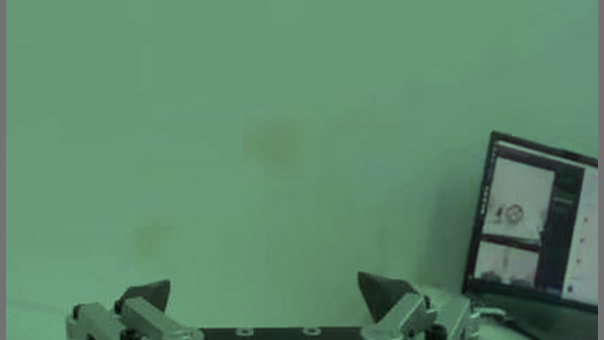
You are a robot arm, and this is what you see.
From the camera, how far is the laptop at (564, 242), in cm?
Looks like 79.2 centimeters.
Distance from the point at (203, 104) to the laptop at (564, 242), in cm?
Estimated: 61.7 centimeters.
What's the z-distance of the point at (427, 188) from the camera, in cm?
Maybe 82.0 centimeters.
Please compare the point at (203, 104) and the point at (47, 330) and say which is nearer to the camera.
Closer: the point at (47, 330)
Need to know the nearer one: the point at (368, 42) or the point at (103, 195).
The point at (103, 195), I think.
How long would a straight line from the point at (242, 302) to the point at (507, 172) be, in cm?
approx 46.2 centimeters
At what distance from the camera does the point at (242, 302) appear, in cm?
Roughly 73.6 centimeters.
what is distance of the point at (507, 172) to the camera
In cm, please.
Maybe 76.0 centimeters.
